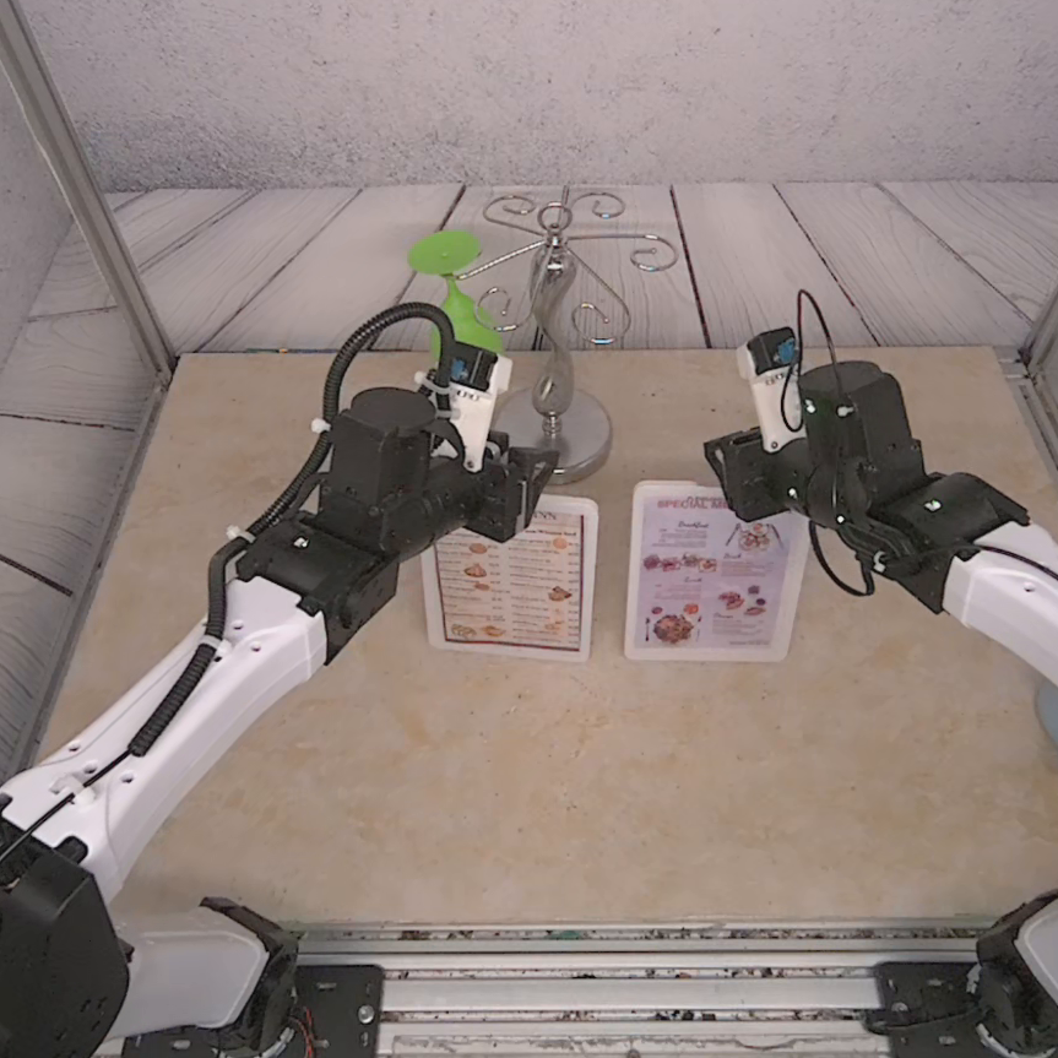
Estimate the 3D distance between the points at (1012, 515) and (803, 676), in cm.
42.7
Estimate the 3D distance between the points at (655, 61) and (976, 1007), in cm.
90.4
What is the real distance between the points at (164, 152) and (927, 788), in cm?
103.7
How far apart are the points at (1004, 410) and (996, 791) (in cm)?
51.2
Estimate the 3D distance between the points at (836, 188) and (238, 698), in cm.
88.4
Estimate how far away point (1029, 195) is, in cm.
109.3
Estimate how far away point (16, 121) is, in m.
0.958
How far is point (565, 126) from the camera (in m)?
1.029
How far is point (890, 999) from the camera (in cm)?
74.7
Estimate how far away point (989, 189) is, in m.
1.090
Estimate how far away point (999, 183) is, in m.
1.084
